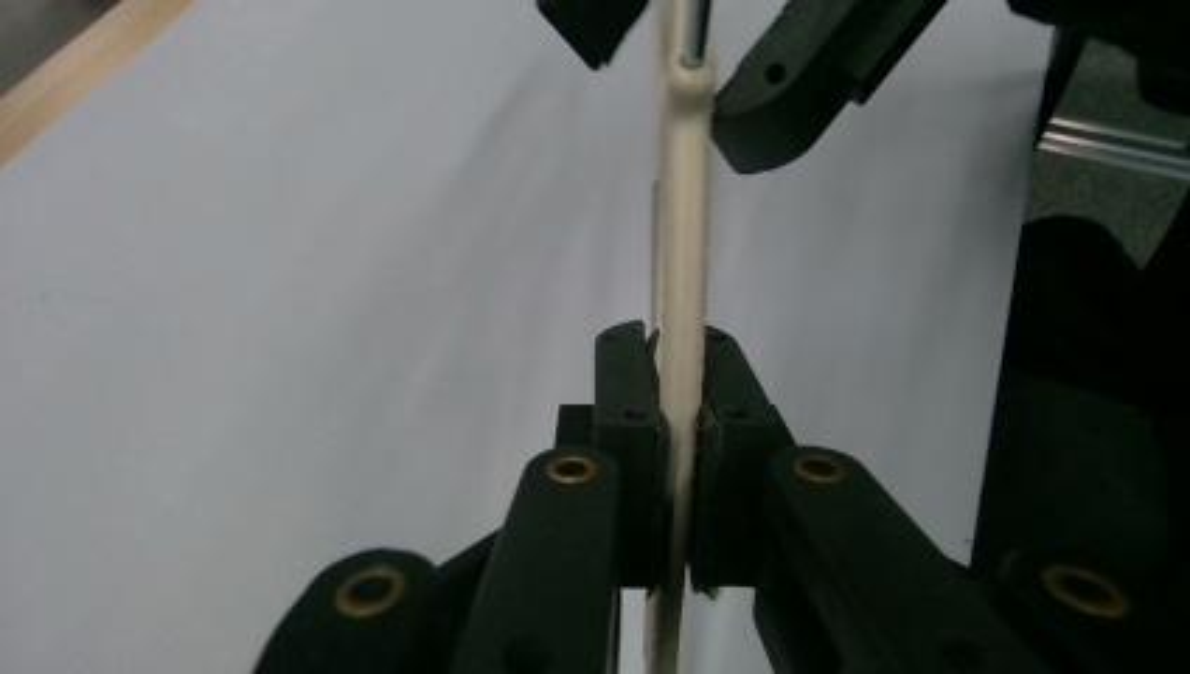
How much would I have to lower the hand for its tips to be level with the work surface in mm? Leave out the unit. 114
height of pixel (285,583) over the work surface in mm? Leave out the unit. 0
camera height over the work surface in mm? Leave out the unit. 218
